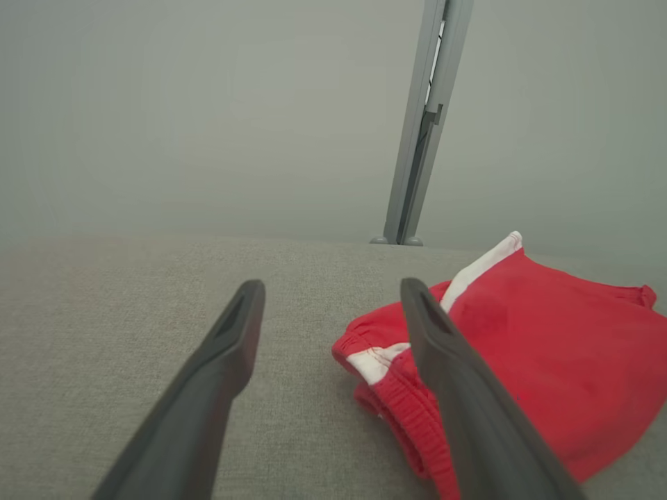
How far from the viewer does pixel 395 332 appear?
0.646 ft

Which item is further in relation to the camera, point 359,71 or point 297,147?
point 297,147

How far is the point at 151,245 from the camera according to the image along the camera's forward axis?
374mm

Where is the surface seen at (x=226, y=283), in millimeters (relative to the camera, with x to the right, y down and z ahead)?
(-97, 30, 310)

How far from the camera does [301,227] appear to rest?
2.326 feet

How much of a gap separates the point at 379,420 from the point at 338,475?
0.131ft

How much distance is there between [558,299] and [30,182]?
886 mm

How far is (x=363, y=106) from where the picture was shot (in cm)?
60.1

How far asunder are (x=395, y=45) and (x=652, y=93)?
18.65 inches

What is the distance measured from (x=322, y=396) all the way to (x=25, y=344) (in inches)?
8.29

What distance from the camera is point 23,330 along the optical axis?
243mm

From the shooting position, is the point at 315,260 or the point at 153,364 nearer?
the point at 153,364

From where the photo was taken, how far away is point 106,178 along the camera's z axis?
659 mm

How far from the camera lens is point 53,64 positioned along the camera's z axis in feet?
1.850

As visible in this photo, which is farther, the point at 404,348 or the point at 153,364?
the point at 153,364

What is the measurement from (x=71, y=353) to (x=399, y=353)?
21.7 cm

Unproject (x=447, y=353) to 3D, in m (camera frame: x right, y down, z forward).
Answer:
(0.025, 0.023, 0.074)

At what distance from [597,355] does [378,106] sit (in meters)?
0.513

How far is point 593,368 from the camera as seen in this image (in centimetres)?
19.9

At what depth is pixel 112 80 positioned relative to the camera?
22.75 inches

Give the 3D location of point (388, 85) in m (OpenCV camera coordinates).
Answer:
(0.094, -0.279, 0.585)

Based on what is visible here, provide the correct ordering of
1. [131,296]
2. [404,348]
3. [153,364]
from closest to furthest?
1. [404,348]
2. [153,364]
3. [131,296]

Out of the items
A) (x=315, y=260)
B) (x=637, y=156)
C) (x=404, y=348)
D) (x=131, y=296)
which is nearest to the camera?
(x=404, y=348)
